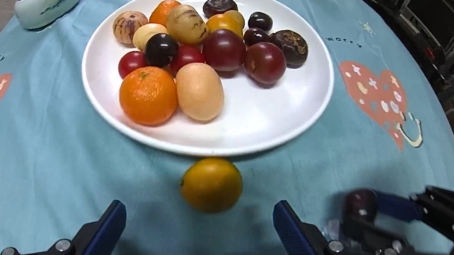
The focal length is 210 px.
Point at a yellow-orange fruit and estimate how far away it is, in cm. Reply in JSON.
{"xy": [211, 184], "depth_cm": 12.9}
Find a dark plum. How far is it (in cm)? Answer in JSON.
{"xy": [361, 204], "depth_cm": 12.0}
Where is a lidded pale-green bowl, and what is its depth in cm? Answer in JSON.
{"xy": [49, 2], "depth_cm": 22.3}
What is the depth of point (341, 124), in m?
0.185
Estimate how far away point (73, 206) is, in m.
0.145
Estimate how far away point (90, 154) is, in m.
0.164
